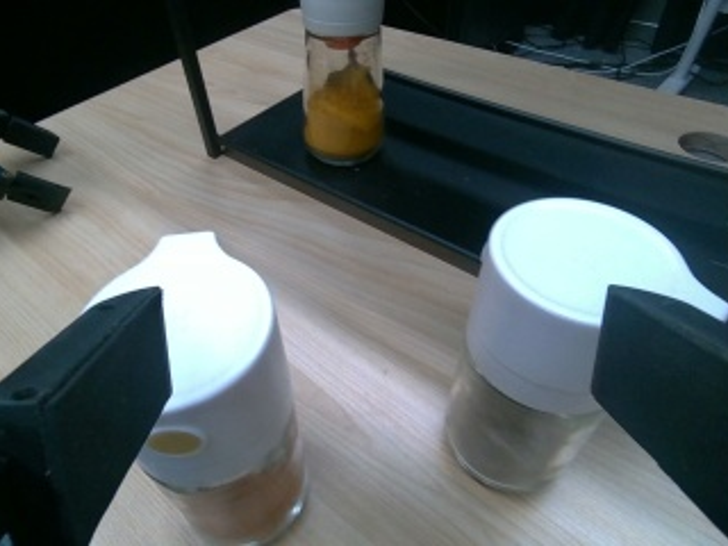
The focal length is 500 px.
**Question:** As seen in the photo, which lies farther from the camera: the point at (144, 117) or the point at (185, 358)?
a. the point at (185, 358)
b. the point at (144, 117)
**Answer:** b.

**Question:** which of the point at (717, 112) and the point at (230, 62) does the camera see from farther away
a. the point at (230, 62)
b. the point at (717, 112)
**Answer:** a.

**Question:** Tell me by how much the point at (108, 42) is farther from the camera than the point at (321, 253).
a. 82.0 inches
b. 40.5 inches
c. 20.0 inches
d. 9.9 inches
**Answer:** c.

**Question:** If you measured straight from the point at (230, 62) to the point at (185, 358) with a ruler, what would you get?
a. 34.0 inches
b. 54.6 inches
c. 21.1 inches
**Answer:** c.

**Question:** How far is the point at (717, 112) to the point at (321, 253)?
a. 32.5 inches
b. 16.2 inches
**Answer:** b.

